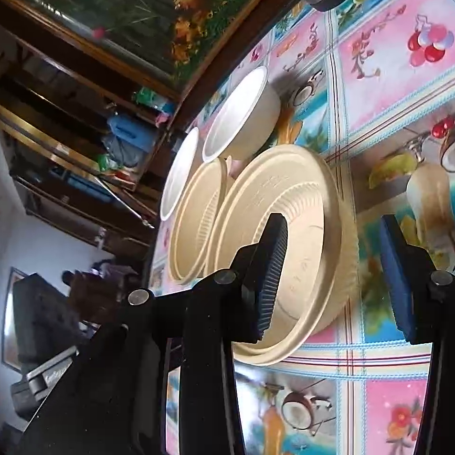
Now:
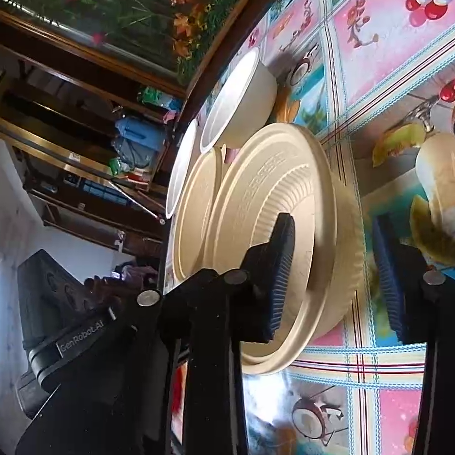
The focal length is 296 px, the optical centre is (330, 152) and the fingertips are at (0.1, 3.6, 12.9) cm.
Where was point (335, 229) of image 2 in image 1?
[338, 239]
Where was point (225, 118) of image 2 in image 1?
[231, 131]
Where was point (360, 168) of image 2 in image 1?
[357, 189]
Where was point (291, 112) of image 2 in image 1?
[294, 132]
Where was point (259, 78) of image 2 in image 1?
[266, 97]
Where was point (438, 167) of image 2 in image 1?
[425, 193]
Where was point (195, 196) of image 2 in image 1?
[193, 203]
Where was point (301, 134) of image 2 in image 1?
[311, 156]
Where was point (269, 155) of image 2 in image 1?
[274, 172]
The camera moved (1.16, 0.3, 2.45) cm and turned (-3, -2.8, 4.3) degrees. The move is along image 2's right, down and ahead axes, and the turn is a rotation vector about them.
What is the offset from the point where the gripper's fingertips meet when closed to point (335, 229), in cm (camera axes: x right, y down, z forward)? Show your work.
Same point in image 1: (338, 239)
Lens distortion: small
With the camera's turn undone = (338, 239) rotated by (3, 2.8, -4.3) degrees = (358, 221)
Shift in x = 358 - 335 = 23 px
Pixels from centre = 358 - 330 = 28 px
Depth = (focal length · move right - pixels from centre · move ahead) / shift = (296 · 1.16 - 28 · 2.45) / 23 = (343.36 - 68.6) / 23 = 274.76 / 23 = 11.9 cm
Right of the camera = (x - centre x) · depth / focal length = (335 - 330) · 11.9 / 296 = 0.2 cm
Down from the camera = (y - centre y) · depth / focal length = (229 - 152) · 11.9 / 296 = 3.1 cm
From the fingertips = (right, down, depth) - fingertips = (0.2, 3.1, 11.9) - (0.1, 3.6, 12.9) = (0.1, -0.5, -1.0) cm
Between the fingers? yes
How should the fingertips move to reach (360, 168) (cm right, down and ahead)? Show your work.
Same point in image 1: (357, 189)
Lens distortion: small
With the camera's turn undone = (357, 189) rotated by (3, 2.8, -4.3) degrees = (374, 171)
Shift in x = 374 - 360 = 14 px
Pixels from centre = 374 - 330 = 44 px
Depth = (focal length · move right - pixels from centre · move ahead) / shift = (296 · 1.16 - 44 · 2.45) / 14 = (343.36 - 107.8) / 14 = 235.56 / 14 = 16.8 cm
Right of the camera = (x - centre x) · depth / focal length = (360 - 330) · 16.8 / 296 = 1.7 cm
Down from the camera = (y - centre y) · depth / focal length = (168 - 152) · 16.8 / 296 = 0.9 cm
From the fingertips = (right, down, depth) - fingertips = (1.7, 0.9, 16.8) - (0.1, 3.6, 12.9) = (1.6, -2.7, 3.9) cm
Between the fingers? no
